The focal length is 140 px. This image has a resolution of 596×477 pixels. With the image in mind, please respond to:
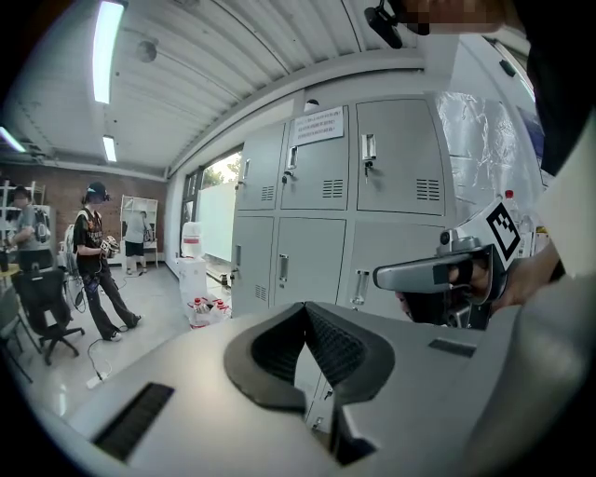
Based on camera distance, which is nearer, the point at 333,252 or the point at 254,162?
the point at 333,252

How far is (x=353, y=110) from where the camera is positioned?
0.40 meters

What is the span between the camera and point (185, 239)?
1472 mm

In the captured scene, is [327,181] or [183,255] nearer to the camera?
[327,181]

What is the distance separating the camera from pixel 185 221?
2.89 meters

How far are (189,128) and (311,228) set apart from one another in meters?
2.71

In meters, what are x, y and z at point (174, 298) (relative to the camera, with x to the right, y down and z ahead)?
(-2.086, 1.037, 1.761)

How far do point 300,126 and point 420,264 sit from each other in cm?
64.7

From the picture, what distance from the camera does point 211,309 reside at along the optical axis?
4.340 ft

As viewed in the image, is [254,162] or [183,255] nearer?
[254,162]

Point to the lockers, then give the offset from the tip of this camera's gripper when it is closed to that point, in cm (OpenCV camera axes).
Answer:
(320, 182), offset (6.4, -24.3, 36.0)

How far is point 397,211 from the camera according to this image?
35.4 cm

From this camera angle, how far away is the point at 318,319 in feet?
0.28

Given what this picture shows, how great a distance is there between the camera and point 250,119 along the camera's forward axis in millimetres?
1335

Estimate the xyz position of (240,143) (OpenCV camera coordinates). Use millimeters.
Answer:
(-925, -1443, 1865)

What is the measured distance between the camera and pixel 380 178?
1.227 ft

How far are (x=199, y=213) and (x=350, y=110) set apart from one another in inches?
129.34

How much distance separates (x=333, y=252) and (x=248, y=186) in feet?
1.71
